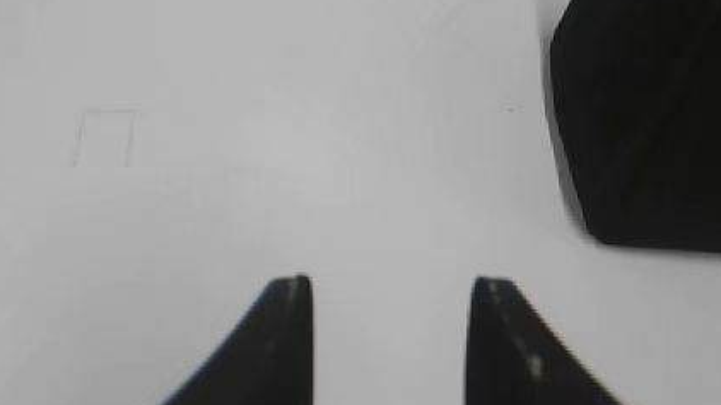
**Would moving the gripper 10 cm in its pointing direction leave it still before the bag at 699,57?**
Yes

**Work out how far left or right the bag at 699,57 is from the claw. Measure in centimeters. Roughly is fine.**
14 cm to the right

